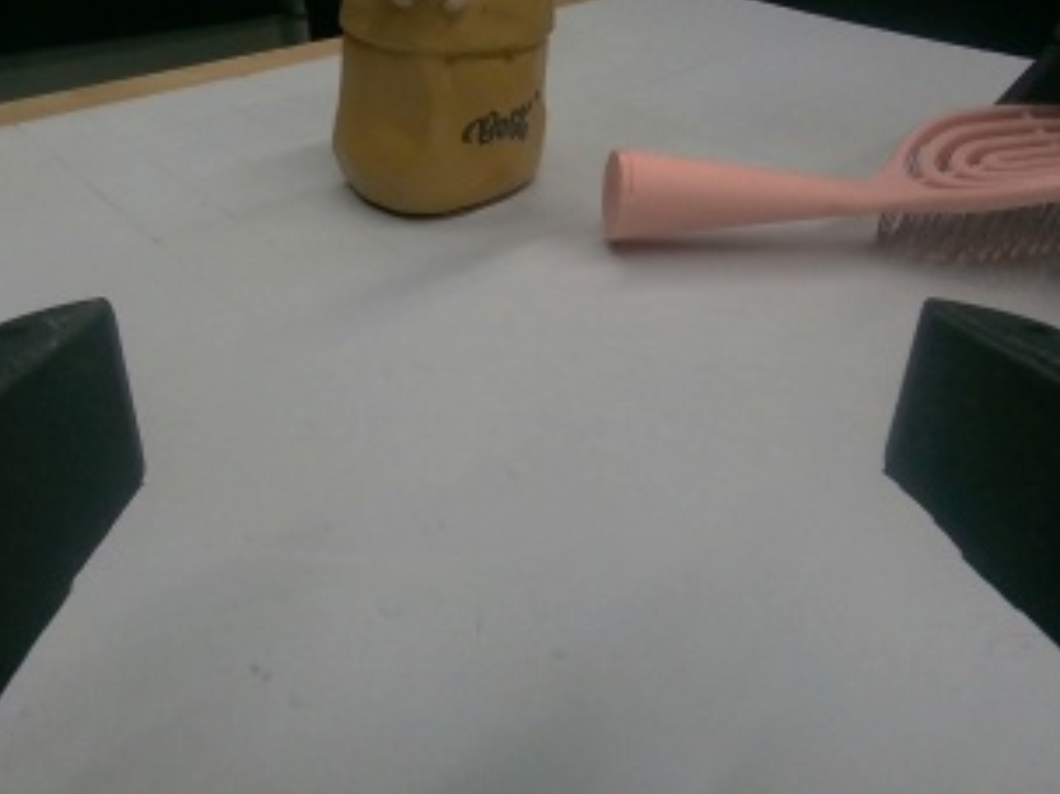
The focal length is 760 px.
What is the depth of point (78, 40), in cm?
148.4
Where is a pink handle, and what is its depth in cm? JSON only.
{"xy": [673, 194], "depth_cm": 25.6}
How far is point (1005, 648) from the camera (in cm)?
15.1
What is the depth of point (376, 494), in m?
0.18
